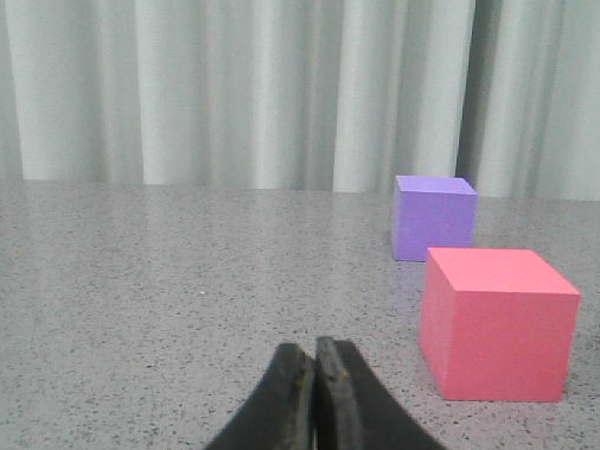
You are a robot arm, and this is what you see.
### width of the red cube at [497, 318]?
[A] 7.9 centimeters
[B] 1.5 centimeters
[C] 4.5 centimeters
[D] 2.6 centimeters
[A]

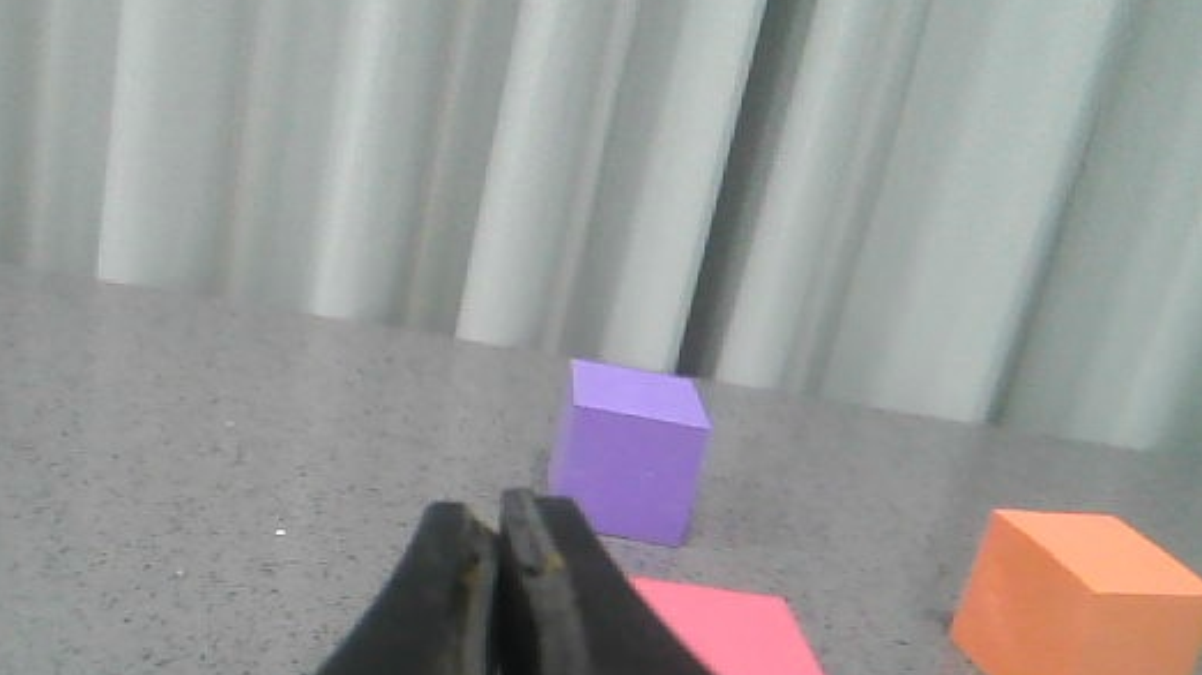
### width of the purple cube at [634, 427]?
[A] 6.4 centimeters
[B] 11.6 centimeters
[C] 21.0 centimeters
[A]

